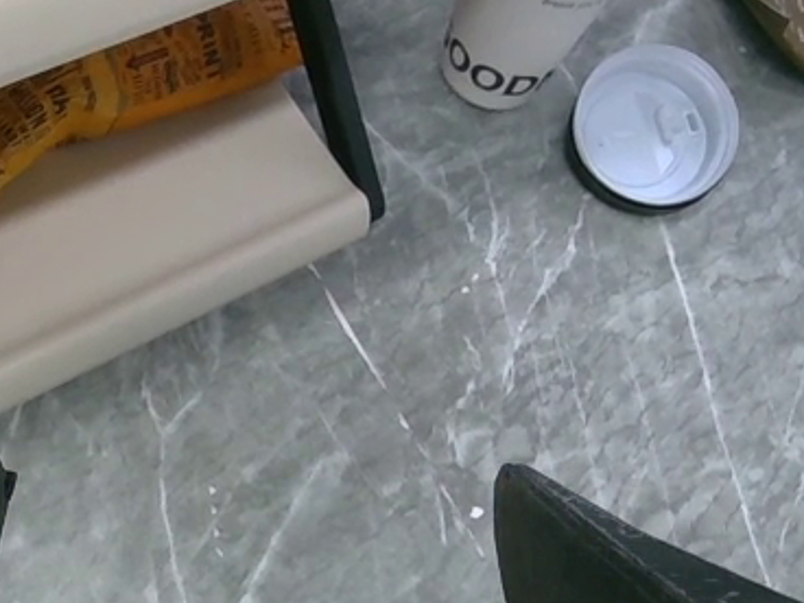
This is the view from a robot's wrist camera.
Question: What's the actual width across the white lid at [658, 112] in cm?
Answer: Just about 9.3 centimetres.

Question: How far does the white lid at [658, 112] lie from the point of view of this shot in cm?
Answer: It's about 48.8 centimetres away.

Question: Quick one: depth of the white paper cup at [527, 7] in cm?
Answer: Roughly 41.7 centimetres.

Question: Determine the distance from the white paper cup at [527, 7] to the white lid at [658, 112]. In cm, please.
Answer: They're about 12.3 centimetres apart.

